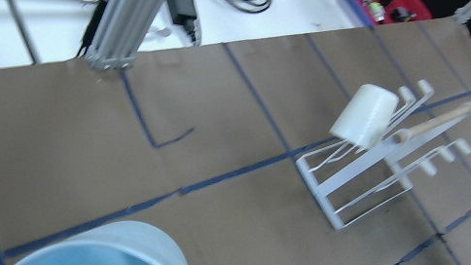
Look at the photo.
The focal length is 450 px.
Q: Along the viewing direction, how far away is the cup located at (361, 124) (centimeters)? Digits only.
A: 61
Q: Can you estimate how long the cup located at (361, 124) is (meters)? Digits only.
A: 0.09
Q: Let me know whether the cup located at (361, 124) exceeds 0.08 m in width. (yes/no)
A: no
